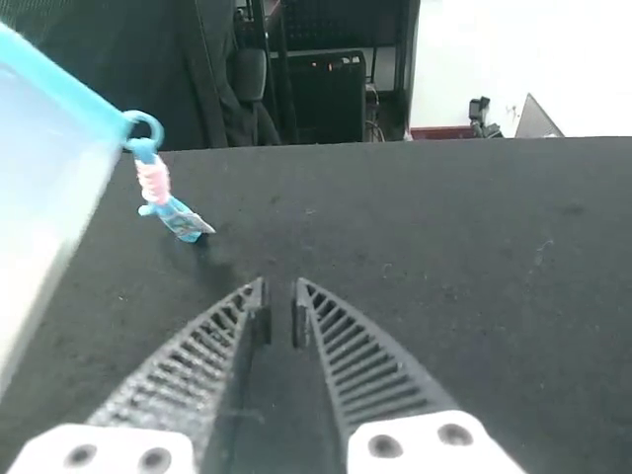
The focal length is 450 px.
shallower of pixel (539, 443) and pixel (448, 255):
pixel (539, 443)
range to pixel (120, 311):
29.3 cm
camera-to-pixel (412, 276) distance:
28.6 cm
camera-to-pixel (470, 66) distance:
126.8 cm
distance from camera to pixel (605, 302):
25.5 cm
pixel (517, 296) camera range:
26.5 cm
